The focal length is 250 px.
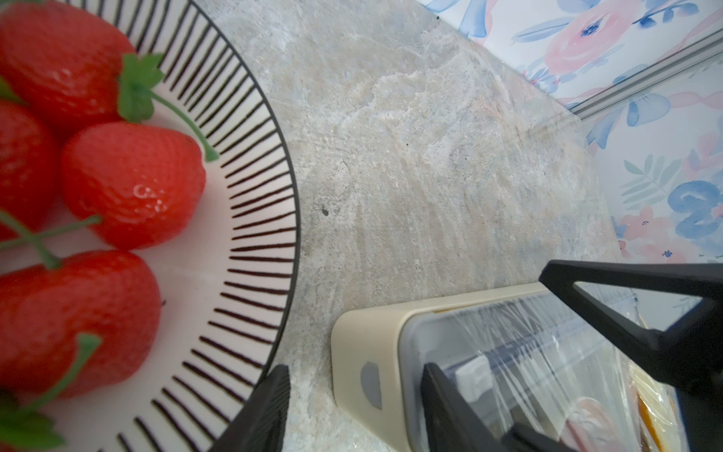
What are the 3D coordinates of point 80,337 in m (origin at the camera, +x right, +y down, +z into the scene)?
(-0.070, 0.026, 0.064)

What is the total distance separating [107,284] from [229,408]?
51mm

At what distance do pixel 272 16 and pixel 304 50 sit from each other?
26mm

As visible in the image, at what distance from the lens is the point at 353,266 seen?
16.1 cm

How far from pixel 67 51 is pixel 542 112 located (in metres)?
0.57

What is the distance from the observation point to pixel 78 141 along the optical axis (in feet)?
0.24

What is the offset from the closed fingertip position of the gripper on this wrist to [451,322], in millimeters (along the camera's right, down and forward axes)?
(42, -12, 17)

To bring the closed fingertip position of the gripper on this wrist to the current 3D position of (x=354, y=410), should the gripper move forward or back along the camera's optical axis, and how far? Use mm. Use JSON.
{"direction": "forward", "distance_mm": 23}

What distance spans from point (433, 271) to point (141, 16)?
0.21 metres

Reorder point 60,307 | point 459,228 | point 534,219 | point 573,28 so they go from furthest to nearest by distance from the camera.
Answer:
1. point 573,28
2. point 534,219
3. point 459,228
4. point 60,307

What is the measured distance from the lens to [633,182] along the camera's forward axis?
0.55 meters

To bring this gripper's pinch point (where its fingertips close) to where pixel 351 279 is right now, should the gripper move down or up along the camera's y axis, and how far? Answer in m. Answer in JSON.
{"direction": "up", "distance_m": 0.021}

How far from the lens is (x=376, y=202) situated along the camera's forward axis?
0.18m

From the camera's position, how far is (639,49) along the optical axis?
470 millimetres

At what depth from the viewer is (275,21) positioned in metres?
0.17

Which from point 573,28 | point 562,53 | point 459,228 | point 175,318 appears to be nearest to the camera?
point 175,318

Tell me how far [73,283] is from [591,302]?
21.9 centimetres

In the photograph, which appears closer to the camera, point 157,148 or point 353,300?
point 157,148

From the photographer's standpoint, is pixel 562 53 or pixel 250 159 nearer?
pixel 250 159

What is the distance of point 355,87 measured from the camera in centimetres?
19.6

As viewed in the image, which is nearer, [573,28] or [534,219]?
[534,219]

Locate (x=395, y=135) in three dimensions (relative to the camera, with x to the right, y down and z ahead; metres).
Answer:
(0.033, -0.073, 0.210)

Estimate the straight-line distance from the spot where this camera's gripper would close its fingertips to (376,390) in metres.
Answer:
0.02

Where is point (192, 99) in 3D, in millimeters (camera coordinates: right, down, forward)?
(-68, -51, 106)

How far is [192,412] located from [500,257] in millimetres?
270

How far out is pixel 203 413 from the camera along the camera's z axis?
8.3 centimetres

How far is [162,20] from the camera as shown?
9.8 cm
